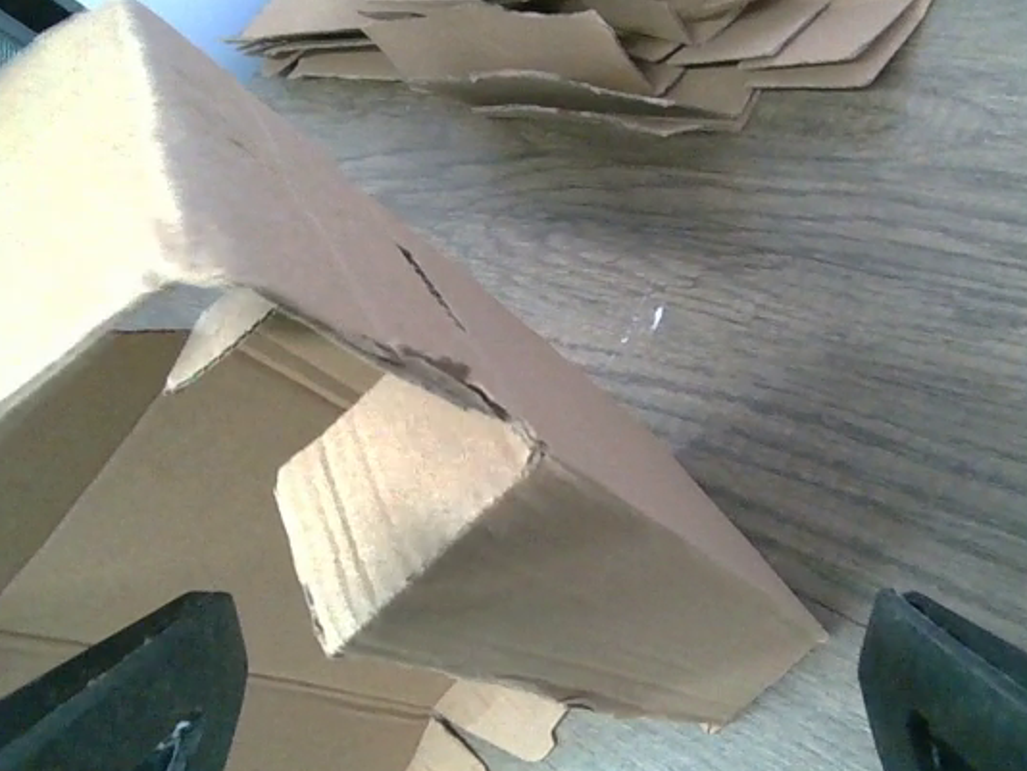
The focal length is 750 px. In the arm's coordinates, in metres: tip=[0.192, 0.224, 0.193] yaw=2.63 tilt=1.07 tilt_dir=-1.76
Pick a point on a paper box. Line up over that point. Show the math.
Paper box: pixel (491, 527)
Where the gripper would land: (844, 743)
Offset right in the image ≈ -0.010 m
Offset up in the image ≈ 0.015 m
Image right, in the arm's axes = (cos(yaw), sin(yaw)) = (cos(2.63), sin(2.63)) = (-0.872, 0.490)
Image up, in the arm's axes = (-sin(yaw), cos(yaw)) = (-0.490, -0.872)
Move = offset right * image right + offset up * image up = -0.010 * (-0.872, 0.490) + 0.015 * (-0.490, -0.872) = (0.001, -0.018) m
Goal = tip + move = (0.192, 0.224) + (0.001, -0.018) = (0.193, 0.206) m
Distance to move = sqrt(0.001^2 + (-0.018)^2) = 0.018 m
Lined up before the move (within 0.02 m)? 0.018 < 0.02, so yes
